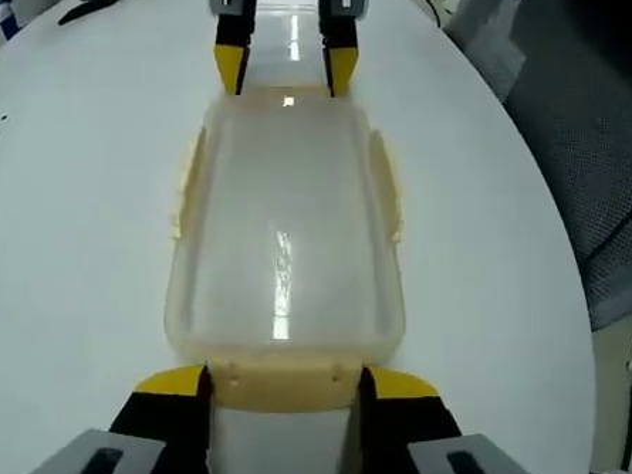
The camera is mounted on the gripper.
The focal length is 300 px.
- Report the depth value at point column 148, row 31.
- 27.8 centimeters
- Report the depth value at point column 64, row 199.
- 15.1 centimeters
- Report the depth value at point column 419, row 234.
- 16.4 centimeters
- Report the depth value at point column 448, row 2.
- 267.3 centimeters
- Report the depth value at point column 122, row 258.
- 13.8 centimeters
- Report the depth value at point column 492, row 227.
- 17.2 centimeters
